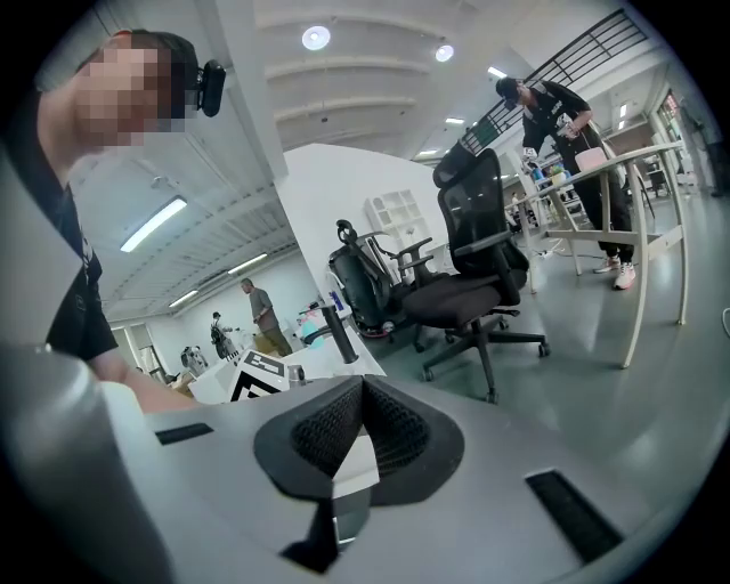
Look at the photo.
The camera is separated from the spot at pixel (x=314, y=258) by 2172 mm.
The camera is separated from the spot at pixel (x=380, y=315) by 1763 mm.
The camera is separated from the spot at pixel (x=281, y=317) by 4801 mm.
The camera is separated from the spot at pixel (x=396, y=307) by 1283 mm.
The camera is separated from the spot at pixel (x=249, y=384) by 152 mm.
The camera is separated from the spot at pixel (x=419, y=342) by 1207 mm.
